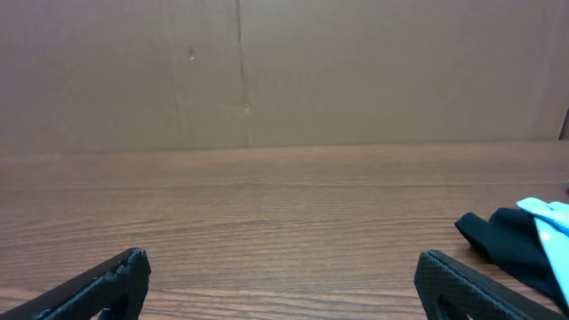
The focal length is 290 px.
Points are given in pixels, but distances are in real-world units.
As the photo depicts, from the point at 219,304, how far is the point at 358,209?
232mm

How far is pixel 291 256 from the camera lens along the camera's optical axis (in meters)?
0.346

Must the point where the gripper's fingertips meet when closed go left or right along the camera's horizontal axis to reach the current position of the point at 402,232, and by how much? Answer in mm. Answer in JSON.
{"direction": "right", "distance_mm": 156}

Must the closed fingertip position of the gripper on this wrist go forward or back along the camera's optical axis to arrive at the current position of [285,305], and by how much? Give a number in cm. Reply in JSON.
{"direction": "forward", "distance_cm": 19.2}

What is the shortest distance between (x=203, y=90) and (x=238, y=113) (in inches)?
3.43

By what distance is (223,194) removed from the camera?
0.478 meters

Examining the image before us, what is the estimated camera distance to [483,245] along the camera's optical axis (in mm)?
302

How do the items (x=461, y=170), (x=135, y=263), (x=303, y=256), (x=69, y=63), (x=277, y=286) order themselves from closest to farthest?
(x=135, y=263)
(x=277, y=286)
(x=303, y=256)
(x=461, y=170)
(x=69, y=63)

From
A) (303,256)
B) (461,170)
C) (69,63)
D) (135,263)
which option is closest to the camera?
(135,263)

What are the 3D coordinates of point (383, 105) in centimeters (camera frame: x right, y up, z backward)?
(21.1, 11.1, -59.8)

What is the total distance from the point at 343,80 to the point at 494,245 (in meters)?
0.390

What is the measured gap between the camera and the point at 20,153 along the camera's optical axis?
2.236 ft

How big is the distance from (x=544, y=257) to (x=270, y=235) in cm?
29.4

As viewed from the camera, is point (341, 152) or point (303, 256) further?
point (341, 152)

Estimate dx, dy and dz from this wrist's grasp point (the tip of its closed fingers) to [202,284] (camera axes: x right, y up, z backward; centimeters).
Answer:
(-8.7, -10.3, -22.1)

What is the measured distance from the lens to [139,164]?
0.602 m

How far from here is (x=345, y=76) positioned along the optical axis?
0.579m

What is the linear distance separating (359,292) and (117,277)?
27.2 cm

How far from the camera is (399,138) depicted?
0.624m

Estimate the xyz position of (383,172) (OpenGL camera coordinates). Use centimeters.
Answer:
(18.2, -2.5, -51.6)

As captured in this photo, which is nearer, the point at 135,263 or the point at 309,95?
the point at 135,263

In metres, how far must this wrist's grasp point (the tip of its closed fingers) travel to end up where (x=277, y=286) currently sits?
0.235

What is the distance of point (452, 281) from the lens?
0.075 meters

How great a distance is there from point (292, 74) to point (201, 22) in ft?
0.660

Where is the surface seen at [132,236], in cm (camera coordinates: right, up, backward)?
(-20.3, -10.6, -39.1)

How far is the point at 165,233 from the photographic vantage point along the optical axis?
0.395 metres

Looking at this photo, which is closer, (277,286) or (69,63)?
(277,286)
